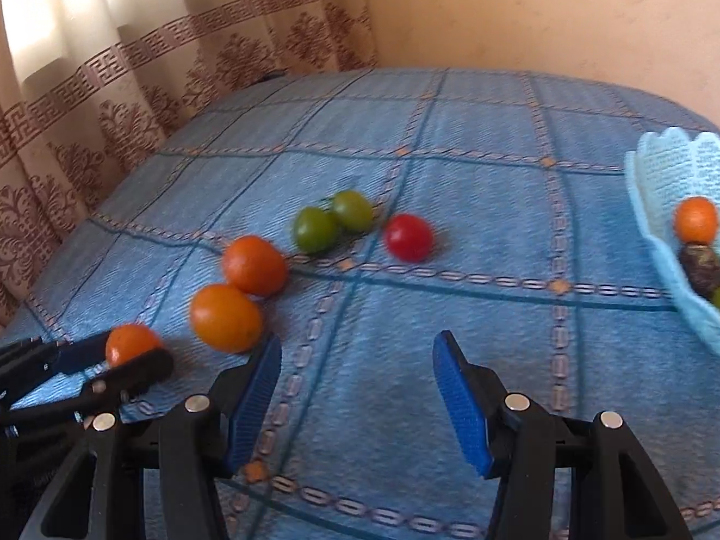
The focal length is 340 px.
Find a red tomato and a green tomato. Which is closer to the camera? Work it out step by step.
Red tomato: pixel (407, 233), depth: about 18.4 cm
Green tomato: pixel (353, 211), depth: about 20.9 cm
Comparison: 18.4 < 20.9
Closer: red tomato
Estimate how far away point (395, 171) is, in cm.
26.5
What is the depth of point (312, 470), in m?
0.124
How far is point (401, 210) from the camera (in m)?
0.229
